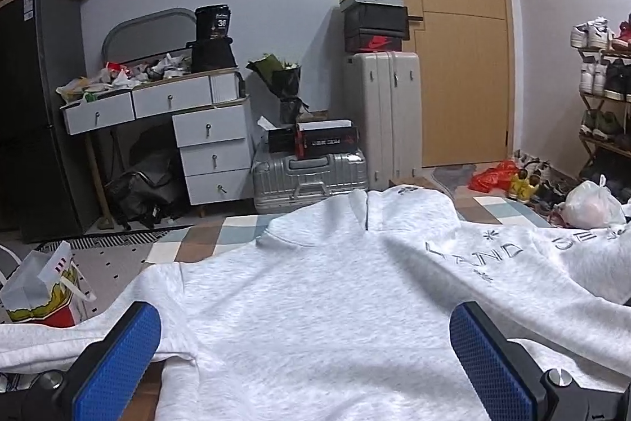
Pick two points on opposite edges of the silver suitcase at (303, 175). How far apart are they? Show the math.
Actual size ≈ 44.2 cm
Edges: (252, 179), (366, 172)
Apparent size = √((366 - 252)² + (179 - 172)²) = 114 px
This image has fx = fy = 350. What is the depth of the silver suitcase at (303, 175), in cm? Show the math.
Distance = focal length · actual size / apparent size = 350 · 44.2 / 114 = 135.7 cm
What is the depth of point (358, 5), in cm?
135.3
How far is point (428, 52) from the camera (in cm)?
179.7
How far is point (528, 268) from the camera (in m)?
0.38
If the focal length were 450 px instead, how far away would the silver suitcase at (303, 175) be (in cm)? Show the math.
Distance = focal length · actual size / apparent size = 450 · 44.2 / 114 = 174.5 cm
